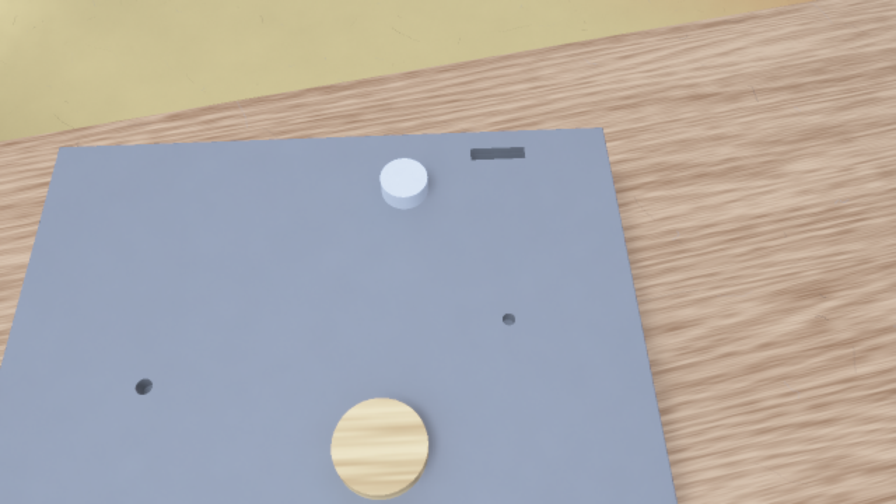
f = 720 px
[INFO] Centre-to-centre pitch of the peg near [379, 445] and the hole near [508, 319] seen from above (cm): 5.8
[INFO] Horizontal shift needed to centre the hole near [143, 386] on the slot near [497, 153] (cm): 14.5
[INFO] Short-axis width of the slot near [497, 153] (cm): 0.5
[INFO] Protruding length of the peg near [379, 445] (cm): 0.7
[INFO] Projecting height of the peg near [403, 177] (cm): 0.8
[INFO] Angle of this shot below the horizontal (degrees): 61
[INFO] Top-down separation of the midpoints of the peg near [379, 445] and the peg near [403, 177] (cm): 9.4
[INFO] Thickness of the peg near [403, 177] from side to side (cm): 1.7
